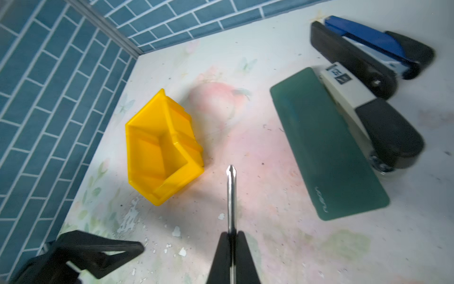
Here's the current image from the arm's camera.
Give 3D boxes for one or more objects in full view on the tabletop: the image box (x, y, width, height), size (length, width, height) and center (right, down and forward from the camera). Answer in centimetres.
stapler: [320, 62, 104, 111], [14.2, 3.3, 5.8], [16.1, -3.3, 19.2] cm

